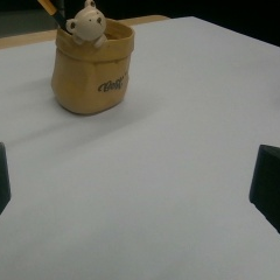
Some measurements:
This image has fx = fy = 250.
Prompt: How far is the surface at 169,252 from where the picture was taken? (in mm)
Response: Maybe 168mm.

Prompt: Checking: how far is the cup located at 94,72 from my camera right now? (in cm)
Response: It's about 23.3cm away.

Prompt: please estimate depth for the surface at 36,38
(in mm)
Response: I'd say 453mm.

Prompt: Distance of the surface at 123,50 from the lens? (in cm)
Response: About 24.0cm from the camera.

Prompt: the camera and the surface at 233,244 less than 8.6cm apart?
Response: No.

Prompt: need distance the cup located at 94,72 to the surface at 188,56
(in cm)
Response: Roughly 25.4cm.

